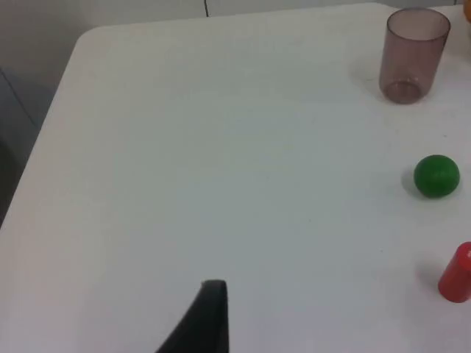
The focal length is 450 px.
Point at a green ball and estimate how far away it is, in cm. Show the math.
Pixel: (436, 173)
Edge pixels: (436, 155), (436, 197)
Span in pixels = 197 − 155 = 42 px
Real span ≈ 4.3 cm
Distance from the camera = focal length × real span / span in pixels = 450 × 4.3 / 42 = 46.1 cm
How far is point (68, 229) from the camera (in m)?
0.496
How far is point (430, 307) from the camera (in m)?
0.406
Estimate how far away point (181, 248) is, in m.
0.468
